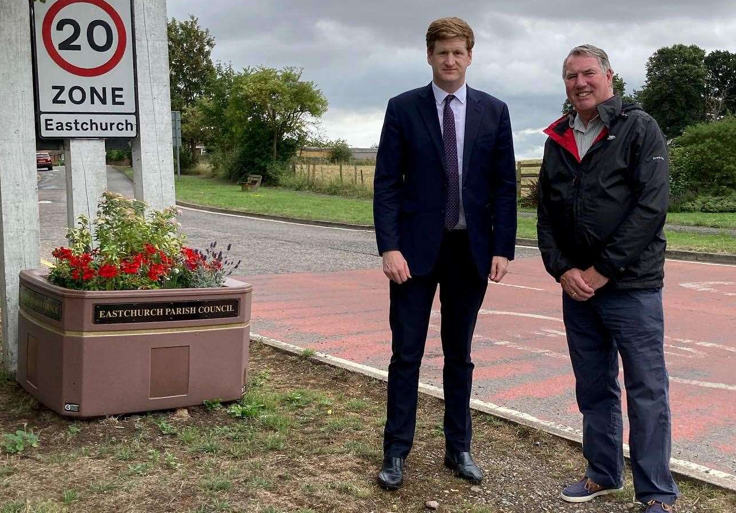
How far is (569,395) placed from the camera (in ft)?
19.4

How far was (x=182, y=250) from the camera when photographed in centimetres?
540

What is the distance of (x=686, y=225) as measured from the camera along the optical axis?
2210cm

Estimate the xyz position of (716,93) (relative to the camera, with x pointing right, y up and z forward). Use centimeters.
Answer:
(2897, 1352, 6945)

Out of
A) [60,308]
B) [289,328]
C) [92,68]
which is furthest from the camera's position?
[289,328]

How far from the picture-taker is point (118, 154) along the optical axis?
67253 millimetres

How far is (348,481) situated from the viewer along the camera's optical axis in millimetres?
4067

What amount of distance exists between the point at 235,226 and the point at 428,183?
1784 centimetres

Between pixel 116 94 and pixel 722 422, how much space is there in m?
4.54

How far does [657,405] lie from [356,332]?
4626 mm

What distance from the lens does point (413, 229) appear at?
4.05m

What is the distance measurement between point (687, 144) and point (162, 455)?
94.1 ft

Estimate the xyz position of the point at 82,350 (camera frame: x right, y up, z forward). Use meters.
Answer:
(-1.58, -0.52, 4.68)

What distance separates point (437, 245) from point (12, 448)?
2.45 metres

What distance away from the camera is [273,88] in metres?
44.3

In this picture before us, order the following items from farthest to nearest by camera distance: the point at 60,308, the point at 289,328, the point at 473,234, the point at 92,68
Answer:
the point at 289,328 > the point at 92,68 > the point at 60,308 > the point at 473,234

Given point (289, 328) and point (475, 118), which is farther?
point (289, 328)

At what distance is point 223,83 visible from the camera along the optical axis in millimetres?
53569

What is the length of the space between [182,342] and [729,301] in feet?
26.0

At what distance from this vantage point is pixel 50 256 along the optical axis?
13859mm

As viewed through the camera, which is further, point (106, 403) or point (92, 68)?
point (92, 68)

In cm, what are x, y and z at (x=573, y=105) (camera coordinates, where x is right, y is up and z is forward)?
(94, 69, 385)

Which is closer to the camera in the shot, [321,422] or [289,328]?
[321,422]
